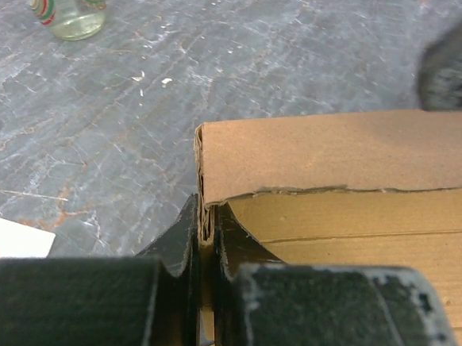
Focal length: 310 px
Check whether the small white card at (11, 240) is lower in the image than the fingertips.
yes

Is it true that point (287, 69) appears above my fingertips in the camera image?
yes

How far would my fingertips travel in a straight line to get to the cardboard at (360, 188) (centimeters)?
about 8 cm

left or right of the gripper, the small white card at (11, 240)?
left

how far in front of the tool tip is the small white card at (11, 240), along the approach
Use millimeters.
about 6 mm

